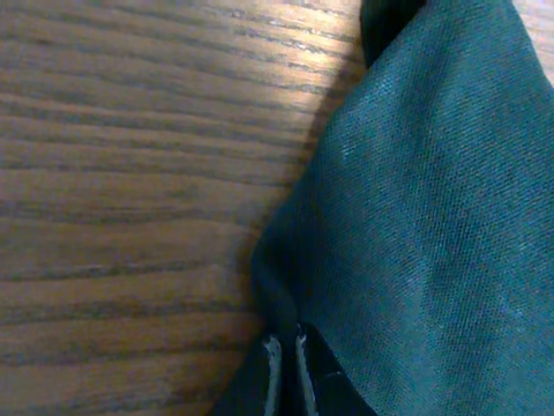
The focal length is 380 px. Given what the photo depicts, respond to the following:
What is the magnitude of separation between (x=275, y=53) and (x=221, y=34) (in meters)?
0.015

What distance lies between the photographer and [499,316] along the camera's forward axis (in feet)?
0.327

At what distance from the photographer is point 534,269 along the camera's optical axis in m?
0.101

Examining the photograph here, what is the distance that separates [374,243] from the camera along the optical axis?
0.095 metres

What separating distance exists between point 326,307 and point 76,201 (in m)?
0.063

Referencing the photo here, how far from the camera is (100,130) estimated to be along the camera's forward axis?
0.281 feet

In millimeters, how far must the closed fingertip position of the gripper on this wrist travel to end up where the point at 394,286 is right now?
31

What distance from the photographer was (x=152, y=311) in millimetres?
89

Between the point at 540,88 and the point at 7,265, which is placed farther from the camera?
the point at 540,88

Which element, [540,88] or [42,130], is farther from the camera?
[540,88]

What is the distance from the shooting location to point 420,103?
9.8 centimetres

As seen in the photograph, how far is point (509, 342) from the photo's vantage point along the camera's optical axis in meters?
0.101

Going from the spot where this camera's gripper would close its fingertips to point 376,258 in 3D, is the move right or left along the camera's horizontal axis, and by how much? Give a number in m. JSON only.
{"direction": "right", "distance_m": 0.023}

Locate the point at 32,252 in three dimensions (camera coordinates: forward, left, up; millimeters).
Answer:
(81, 52, -9)

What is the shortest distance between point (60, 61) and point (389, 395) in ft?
0.371

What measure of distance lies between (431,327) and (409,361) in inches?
0.42

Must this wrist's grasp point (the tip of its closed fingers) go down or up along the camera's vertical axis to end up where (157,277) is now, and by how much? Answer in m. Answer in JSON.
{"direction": "up", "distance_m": 0.017}

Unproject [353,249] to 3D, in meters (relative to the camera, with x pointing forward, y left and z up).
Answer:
(0.094, -0.019, -0.010)

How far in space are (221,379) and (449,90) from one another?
0.314 ft

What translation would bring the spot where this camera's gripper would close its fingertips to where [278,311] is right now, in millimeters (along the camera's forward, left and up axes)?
(-4, 2, 9)

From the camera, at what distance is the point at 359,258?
0.094m

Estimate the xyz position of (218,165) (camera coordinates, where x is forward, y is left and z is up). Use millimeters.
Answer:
(95, 15, 11)

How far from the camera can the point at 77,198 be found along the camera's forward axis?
0.276ft
